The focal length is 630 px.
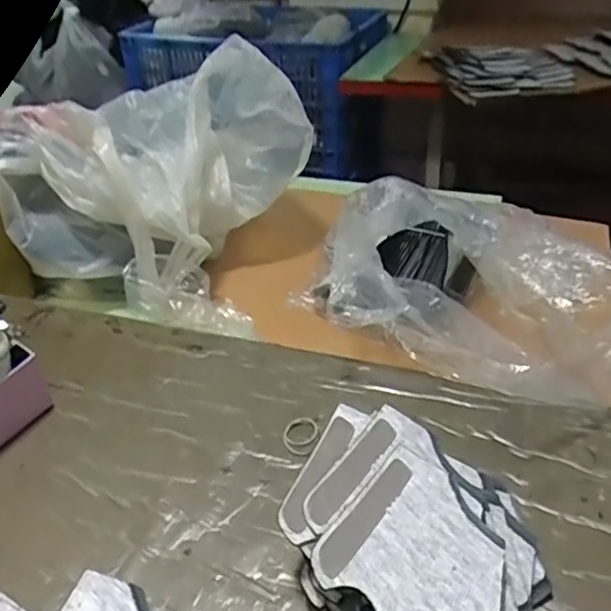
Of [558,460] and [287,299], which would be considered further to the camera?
[287,299]

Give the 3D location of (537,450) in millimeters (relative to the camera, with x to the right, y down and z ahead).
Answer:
(174, 109, 475)

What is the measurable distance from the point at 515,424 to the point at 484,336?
0.086 m

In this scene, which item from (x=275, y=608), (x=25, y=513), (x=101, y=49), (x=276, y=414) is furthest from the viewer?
(x=101, y=49)

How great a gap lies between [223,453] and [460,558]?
20.3 cm

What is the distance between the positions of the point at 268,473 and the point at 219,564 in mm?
80

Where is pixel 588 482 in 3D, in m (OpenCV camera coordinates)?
(0.197, 0.123, 0.443)

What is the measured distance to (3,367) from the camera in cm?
49.1

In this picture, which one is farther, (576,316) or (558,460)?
(576,316)

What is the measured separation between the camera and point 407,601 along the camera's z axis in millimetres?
348

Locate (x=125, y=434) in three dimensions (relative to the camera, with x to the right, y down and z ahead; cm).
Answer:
(-14.8, 10.7, 51.3)

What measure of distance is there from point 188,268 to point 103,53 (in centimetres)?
124.0

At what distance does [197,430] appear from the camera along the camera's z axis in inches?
20.13

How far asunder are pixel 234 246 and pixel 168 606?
1.690ft

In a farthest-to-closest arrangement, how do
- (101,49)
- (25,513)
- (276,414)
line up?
(101,49) → (276,414) → (25,513)

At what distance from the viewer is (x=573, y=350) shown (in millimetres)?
579

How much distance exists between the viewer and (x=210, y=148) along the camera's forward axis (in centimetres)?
70.2

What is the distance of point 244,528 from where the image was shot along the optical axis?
17.24 inches

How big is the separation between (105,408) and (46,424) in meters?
0.049

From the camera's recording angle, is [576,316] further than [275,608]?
Yes

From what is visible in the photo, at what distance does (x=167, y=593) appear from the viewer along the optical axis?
1.318ft

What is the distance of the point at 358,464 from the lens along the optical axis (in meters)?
0.414

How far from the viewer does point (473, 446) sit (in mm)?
477
